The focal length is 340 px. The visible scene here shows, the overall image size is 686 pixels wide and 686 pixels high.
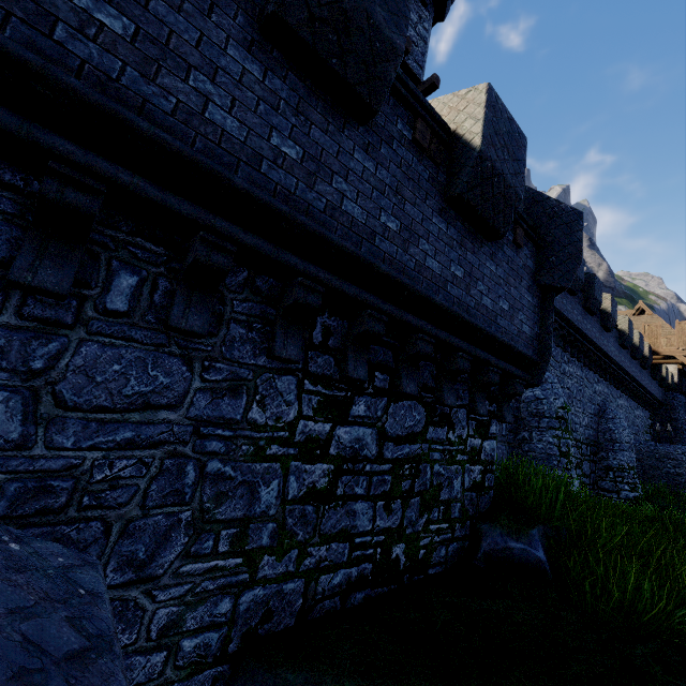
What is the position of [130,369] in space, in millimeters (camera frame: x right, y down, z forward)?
(-1733, 214, 2793)

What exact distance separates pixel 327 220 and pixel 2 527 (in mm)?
3306

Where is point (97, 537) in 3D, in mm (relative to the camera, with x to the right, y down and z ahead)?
(-1864, 1474, 2600)

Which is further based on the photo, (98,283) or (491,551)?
(491,551)

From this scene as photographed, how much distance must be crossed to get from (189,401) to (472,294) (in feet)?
14.1

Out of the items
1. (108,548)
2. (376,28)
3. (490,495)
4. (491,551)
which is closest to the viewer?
(108,548)

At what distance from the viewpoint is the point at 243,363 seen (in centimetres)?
342

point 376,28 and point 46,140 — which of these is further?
point 376,28

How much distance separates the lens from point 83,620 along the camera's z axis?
1.49 m

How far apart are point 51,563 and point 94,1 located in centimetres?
354

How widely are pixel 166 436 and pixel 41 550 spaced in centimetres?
115

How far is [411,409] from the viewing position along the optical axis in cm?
502

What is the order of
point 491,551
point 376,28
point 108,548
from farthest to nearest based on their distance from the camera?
point 491,551 > point 376,28 > point 108,548

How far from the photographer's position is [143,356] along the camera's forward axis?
286cm

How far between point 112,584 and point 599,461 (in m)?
23.7

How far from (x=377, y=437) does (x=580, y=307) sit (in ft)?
57.4

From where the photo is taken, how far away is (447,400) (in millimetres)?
5289

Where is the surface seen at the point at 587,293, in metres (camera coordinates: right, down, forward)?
(12.52, -2.55, 17.53)

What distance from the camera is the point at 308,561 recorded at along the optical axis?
3773mm

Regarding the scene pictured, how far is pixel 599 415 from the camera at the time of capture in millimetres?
20172

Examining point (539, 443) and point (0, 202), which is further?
point (539, 443)

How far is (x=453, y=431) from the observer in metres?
5.69

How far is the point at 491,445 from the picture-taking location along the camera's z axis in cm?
645
